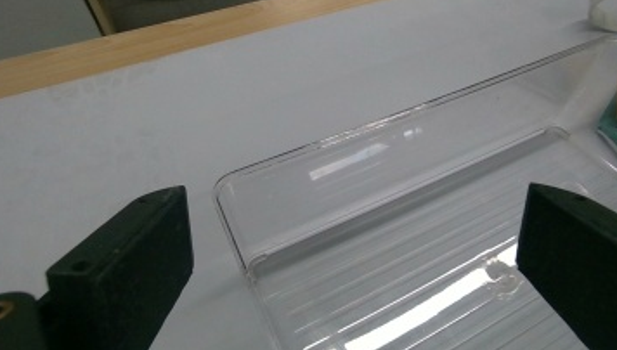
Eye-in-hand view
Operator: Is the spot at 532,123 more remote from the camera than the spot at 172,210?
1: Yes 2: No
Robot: 1
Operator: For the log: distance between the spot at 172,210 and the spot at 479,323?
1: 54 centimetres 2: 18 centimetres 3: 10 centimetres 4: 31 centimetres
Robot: 2
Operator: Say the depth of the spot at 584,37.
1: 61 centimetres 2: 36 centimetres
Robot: 2
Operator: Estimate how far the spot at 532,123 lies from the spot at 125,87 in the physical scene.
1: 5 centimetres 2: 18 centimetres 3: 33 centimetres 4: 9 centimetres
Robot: 3
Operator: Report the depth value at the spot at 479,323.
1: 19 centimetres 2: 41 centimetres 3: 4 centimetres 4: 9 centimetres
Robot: 1
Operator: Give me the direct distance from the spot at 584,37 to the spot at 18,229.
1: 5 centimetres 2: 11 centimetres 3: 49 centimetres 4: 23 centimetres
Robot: 3
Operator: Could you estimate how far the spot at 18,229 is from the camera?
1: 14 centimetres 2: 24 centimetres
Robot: 2
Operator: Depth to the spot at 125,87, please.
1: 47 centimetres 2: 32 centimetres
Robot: 2
